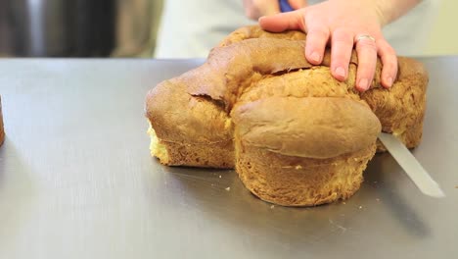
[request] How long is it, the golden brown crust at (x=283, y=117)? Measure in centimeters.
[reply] About 30.4 cm
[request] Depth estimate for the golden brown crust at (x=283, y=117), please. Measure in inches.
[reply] About 37.6 in
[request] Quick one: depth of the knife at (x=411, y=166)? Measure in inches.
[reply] About 40.0 in
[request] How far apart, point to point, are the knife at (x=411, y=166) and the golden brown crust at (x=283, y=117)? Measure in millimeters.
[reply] About 168 mm
